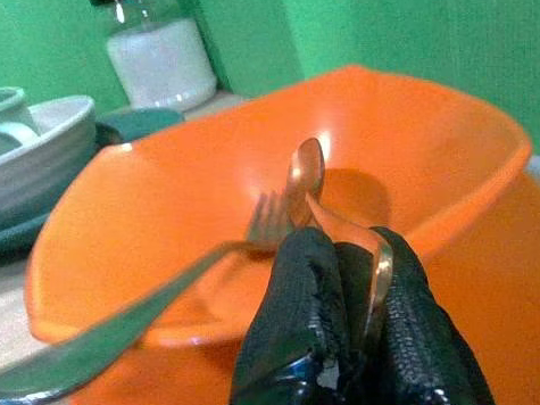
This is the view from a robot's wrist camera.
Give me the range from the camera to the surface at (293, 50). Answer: 387 millimetres.
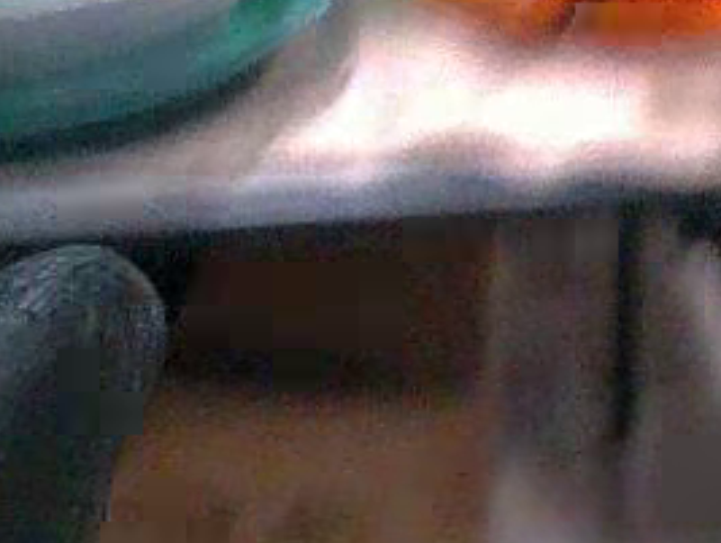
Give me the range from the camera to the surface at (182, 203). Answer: 377 millimetres.
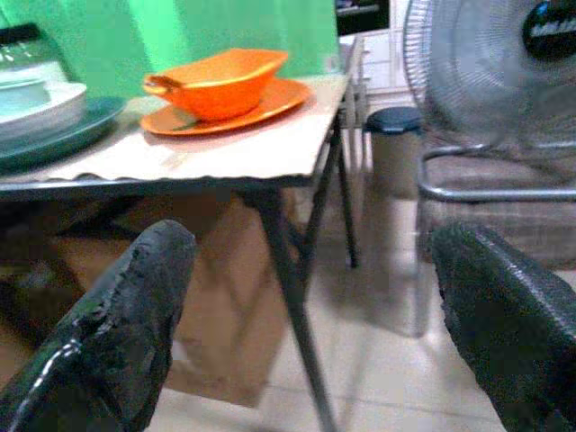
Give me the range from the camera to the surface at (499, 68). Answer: 622 millimetres.
